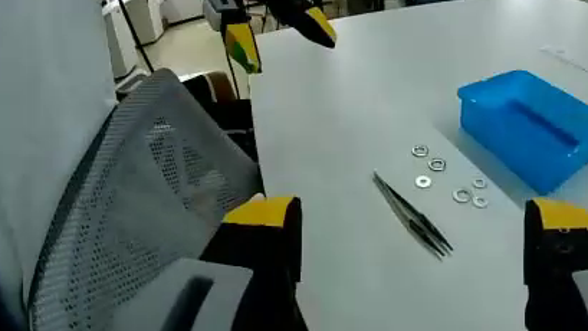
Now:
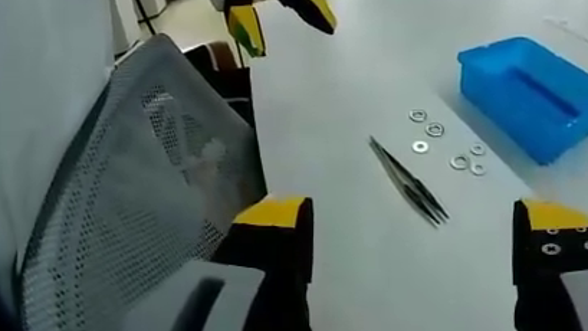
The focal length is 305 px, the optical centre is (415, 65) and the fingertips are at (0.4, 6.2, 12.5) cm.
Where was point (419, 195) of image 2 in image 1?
[424, 228]
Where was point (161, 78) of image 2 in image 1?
[162, 111]
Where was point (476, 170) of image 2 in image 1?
[478, 203]
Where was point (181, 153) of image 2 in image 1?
[181, 181]
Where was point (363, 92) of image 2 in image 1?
[364, 127]
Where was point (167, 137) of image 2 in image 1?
[166, 165]
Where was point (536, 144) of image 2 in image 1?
[537, 175]
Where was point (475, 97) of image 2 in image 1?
[475, 131]
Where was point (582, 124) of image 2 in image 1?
[582, 153]
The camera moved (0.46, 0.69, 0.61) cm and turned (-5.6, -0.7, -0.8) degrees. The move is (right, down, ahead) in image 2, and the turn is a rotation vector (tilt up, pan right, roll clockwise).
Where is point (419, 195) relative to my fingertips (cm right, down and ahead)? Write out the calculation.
Same point in image 1: (424, 228)
Lens distortion: too large to triangulate
Depth ≈ 25.2 cm
Right of the camera ≈ 0.4 cm
Down from the camera ≈ 11.5 cm
Offset = (right, down, depth) − fingertips = (0.4, 11.5, 25.2) − (0.4, 6.2, 12.5) = (0.0, 5.3, 12.7) cm
Between the fingers? no
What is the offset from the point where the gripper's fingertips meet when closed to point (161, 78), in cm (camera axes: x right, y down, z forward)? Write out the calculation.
Same point in image 1: (162, 111)
Lens distortion: too large to triangulate
Depth ≈ 20.9 cm
Right of the camera ≈ -23.5 cm
Down from the camera ≈ 1.2 cm
Offset = (right, down, depth) − fingertips = (-23.5, 1.2, 20.9) − (0.4, 6.2, 12.5) = (-23.9, -5.0, 8.4) cm
Between the fingers? no
